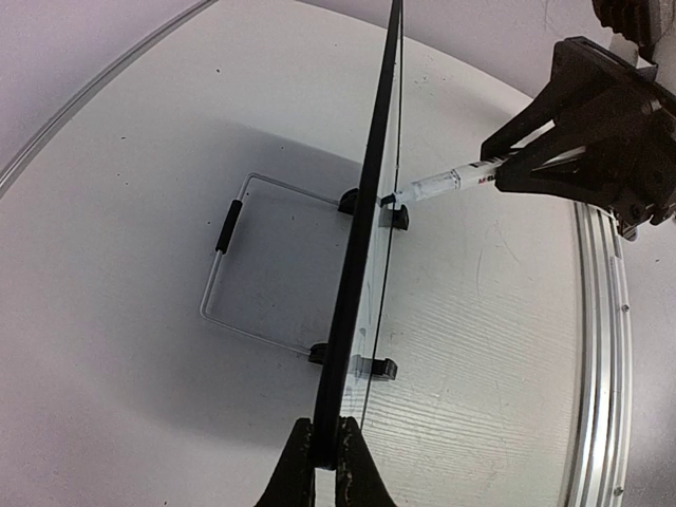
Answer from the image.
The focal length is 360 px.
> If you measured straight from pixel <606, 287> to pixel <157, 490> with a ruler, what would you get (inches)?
22.1 in
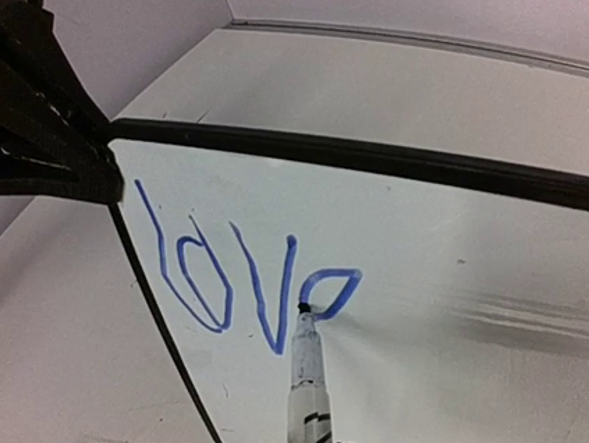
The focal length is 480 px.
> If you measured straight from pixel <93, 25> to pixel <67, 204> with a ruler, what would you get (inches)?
9.6 in
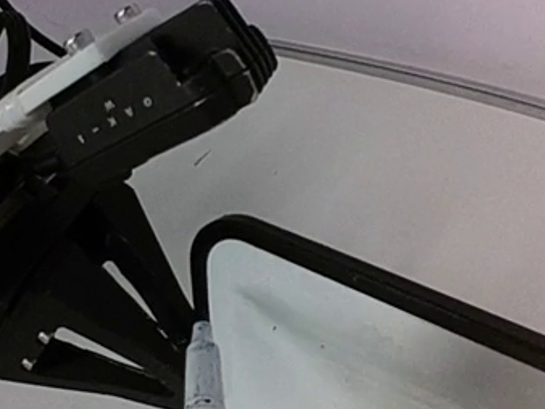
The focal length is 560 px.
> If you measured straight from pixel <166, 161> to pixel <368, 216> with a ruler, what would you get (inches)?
8.6 in
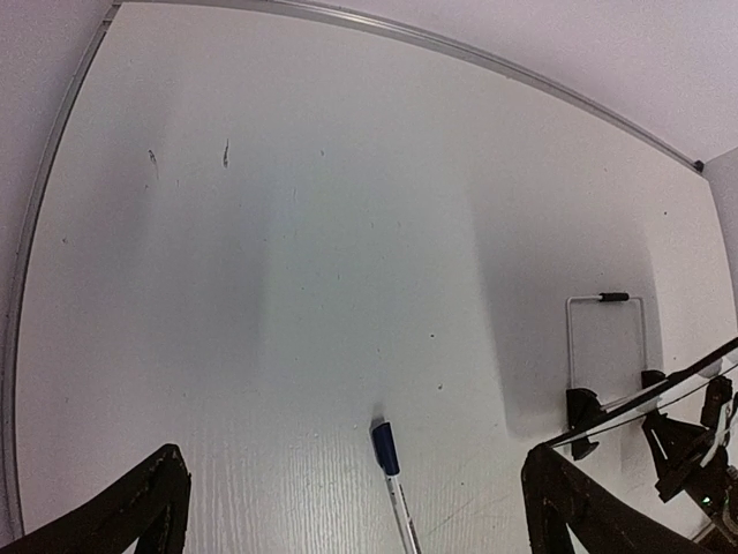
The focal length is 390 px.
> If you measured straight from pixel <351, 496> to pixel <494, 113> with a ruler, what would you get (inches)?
16.6 in
